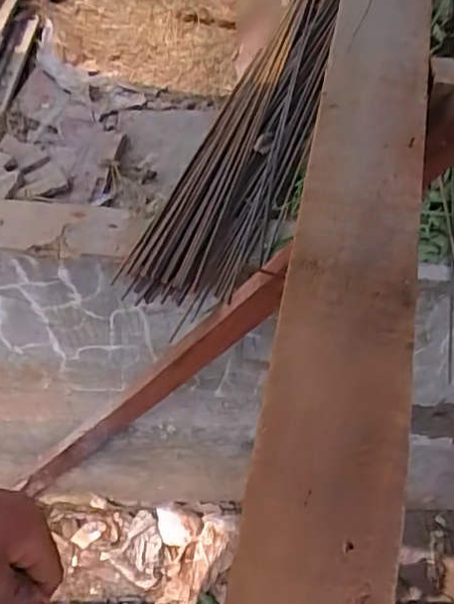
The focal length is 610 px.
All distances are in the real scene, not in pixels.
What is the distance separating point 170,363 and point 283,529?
732mm

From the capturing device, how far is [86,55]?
4.948ft

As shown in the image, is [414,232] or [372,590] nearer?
[372,590]

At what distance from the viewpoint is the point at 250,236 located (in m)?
1.144

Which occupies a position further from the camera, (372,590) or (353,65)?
(353,65)

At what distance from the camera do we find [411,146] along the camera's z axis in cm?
64.7

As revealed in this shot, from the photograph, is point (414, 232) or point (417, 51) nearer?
point (414, 232)

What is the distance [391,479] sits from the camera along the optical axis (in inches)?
17.07

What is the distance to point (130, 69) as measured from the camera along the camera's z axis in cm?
149.7

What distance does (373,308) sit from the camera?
1.743ft

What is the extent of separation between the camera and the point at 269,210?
3.834 feet

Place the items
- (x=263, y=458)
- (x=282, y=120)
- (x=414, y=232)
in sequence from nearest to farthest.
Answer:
(x=263, y=458)
(x=414, y=232)
(x=282, y=120)

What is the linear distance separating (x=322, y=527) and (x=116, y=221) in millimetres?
836

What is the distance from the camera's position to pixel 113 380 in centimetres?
144.2

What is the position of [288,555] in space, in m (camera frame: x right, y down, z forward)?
(0.042, 0.173, 0.409)

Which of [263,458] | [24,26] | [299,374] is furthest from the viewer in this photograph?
[24,26]

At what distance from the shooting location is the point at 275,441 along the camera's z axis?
458 mm

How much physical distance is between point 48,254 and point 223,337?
0.341 metres

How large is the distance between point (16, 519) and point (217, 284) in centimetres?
72.7

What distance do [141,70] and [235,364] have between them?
753mm

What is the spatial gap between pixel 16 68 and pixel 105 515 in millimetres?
1197

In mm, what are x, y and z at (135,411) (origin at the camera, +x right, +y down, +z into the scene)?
(-186, 226, 1267)

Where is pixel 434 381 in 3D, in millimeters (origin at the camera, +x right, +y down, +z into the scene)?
(471, 180, 1355)
